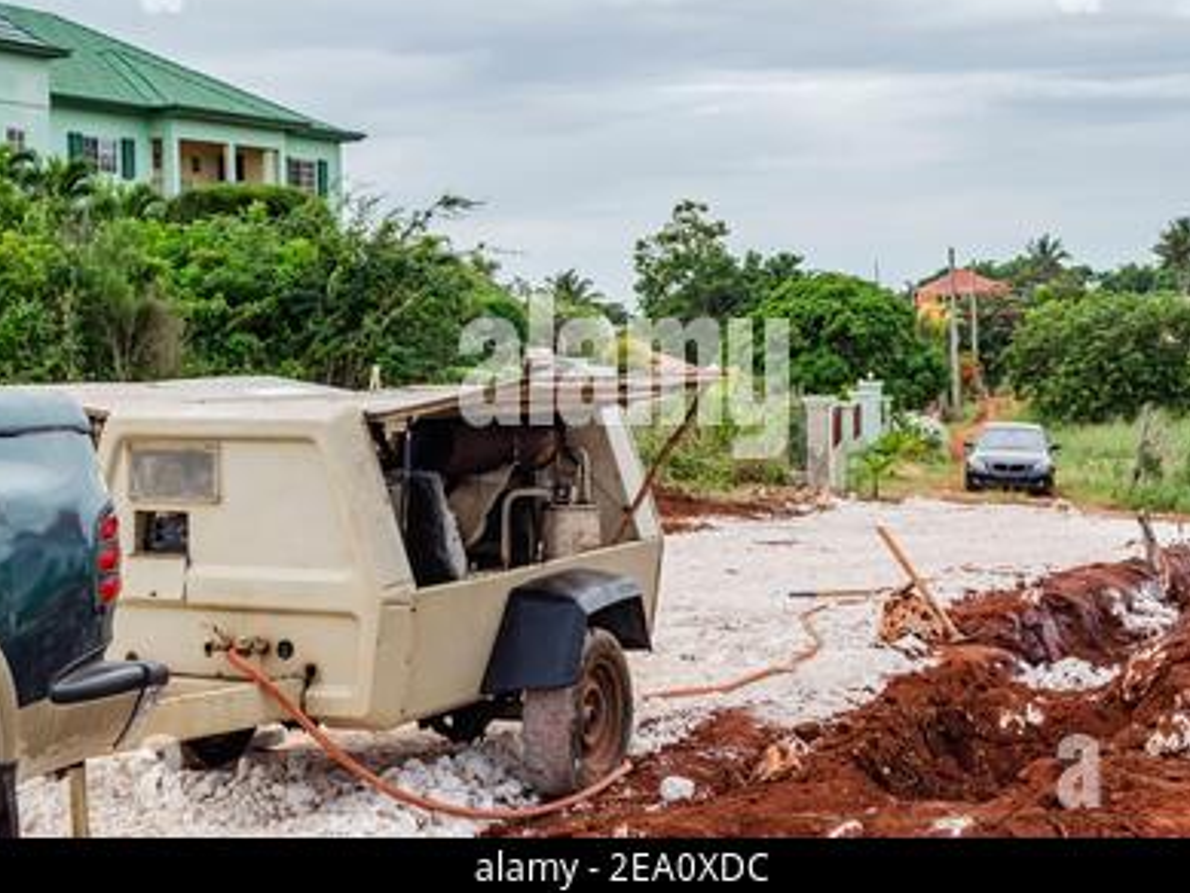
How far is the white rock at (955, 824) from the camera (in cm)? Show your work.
Opposite edges: (931, 826), (973, 826)
Physical size ≈ 15.9 cm
Size in pixels = 973 − 931 = 42 px
Focal length ≈ 2150 px
Distance from the camera = focal length × physical size ÷ size in pixels = 2150 × 15.9 ÷ 42 = 813.9 cm
